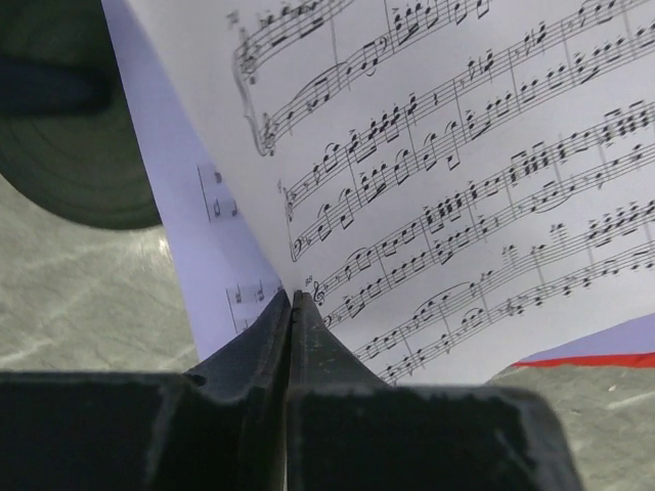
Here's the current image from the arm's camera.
**Question:** what depth is the lavender page at [207, 246] at
**Answer:** approximately 183 mm

**Question:** what depth is the white page at [494, 153] at
**Answer:** approximately 171 mm

**Question:** what depth is the surface at [316, 281] at
**Answer:** approximately 169 mm

**Question:** what depth is the surface at [228, 116] at
**Answer:** approximately 151 mm

**Question:** what depth is the surface at [160, 324] at
**Answer:** approximately 205 mm

**Question:** what depth is the surface at [74, 239] at
**Answer:** approximately 193 mm

**Question:** Could you check which is nearer to the camera, the surface at [532, 97] or the surface at [299, 417]?
**Answer:** the surface at [299, 417]

